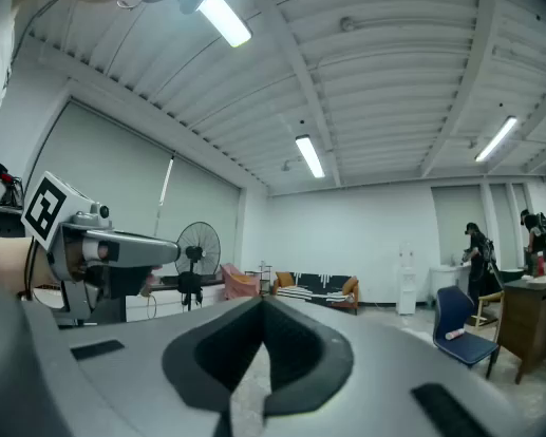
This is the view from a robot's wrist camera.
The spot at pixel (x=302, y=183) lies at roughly 4.14 m from the camera.
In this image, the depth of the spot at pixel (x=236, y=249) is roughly 3.55 m.
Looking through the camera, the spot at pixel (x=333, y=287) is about 3.34 m away.
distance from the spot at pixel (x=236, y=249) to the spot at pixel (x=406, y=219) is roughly 3.94 m
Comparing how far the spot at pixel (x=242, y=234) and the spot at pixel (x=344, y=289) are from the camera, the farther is the spot at pixel (x=242, y=234).
